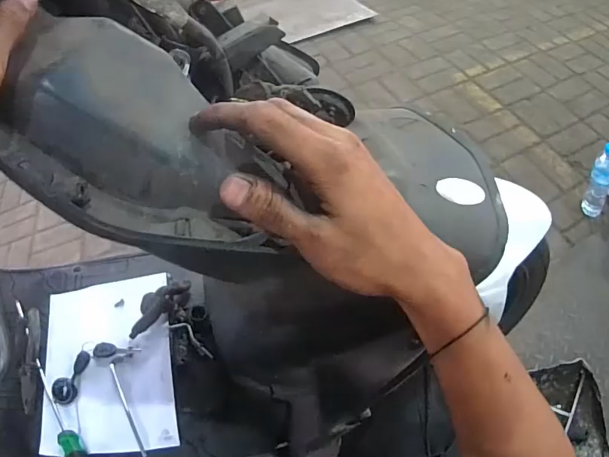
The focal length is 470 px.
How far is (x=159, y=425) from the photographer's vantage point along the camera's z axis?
54.6 centimetres

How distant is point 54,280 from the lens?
73.9 cm

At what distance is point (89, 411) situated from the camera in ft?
1.82

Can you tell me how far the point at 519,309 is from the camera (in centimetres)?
79.1

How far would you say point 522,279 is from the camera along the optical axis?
0.72 metres

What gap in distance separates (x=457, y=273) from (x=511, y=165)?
1.20m

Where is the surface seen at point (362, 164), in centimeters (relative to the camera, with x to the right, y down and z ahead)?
(3.3, -3.5, 25.7)

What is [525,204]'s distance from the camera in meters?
0.65

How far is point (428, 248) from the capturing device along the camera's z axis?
26.3cm

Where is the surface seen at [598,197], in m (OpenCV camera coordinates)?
(0.835, -0.052, 1.113)

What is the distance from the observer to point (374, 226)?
9.76 inches

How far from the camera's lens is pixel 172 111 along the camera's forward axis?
259mm

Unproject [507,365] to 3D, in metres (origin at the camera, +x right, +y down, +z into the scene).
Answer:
(0.132, 0.090, 0.269)
